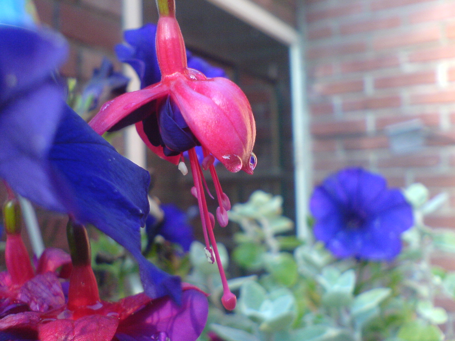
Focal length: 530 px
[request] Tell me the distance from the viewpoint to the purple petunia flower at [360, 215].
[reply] I'd say 36.6 centimeters.
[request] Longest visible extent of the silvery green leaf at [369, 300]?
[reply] 2.3 centimeters or so.
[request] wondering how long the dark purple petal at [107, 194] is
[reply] around 4.6 centimeters
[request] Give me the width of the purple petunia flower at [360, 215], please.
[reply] About 6.5 centimeters across.
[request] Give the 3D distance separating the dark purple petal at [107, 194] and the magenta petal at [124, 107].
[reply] ~2.2 centimeters
